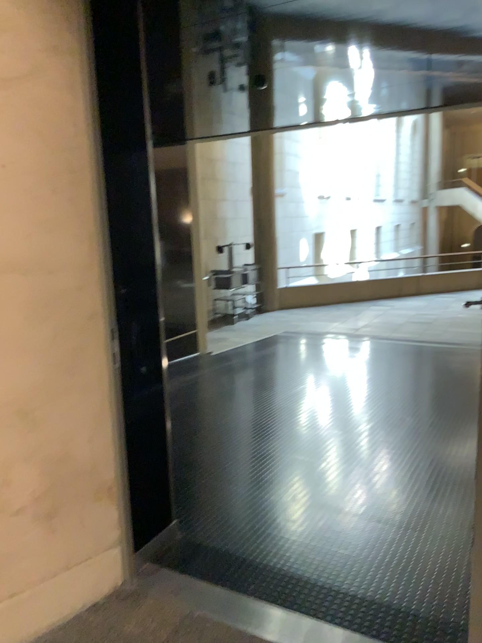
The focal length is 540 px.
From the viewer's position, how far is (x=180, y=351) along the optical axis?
99.3 inches

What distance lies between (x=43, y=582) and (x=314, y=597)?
3.47ft

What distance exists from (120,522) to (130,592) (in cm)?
28

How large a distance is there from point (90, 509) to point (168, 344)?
2.53 ft

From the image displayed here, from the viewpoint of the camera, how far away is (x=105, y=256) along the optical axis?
82.8 inches

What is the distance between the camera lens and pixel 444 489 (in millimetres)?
3057

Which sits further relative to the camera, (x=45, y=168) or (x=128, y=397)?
(x=128, y=397)

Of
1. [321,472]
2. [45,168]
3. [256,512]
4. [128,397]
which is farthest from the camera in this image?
[321,472]

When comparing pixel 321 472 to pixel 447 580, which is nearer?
pixel 447 580

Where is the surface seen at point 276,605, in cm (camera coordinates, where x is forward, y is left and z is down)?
(211, -14, 114)

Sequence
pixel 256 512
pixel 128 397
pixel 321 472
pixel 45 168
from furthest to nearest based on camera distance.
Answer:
pixel 321 472
pixel 256 512
pixel 128 397
pixel 45 168

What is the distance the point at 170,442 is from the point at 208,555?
539 millimetres

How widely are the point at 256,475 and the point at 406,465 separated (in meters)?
0.96

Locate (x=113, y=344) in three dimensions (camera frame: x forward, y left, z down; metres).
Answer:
(2.15, 0.51, 0.12)

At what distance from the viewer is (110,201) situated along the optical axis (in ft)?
6.97

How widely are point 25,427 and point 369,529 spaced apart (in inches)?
67.4

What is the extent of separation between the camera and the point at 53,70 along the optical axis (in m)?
1.86

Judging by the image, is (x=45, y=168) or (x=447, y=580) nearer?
(x=45, y=168)

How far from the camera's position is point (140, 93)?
7.12ft

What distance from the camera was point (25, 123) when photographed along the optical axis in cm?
181

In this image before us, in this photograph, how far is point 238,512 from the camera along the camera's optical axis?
2836mm

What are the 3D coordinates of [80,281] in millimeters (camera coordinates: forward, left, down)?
(2027, 602, -125)

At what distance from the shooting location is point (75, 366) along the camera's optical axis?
2.04 m
